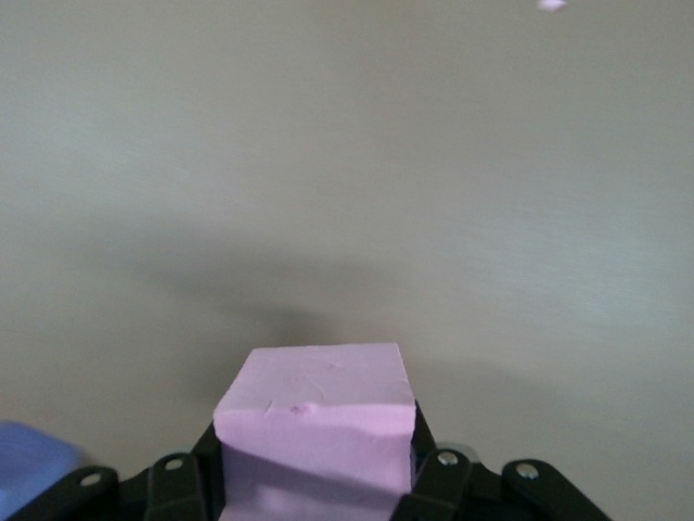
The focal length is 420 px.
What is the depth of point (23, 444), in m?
0.303
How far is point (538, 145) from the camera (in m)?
0.267
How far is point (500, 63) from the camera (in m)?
0.269
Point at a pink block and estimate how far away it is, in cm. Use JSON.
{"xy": [315, 420], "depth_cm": 11.5}
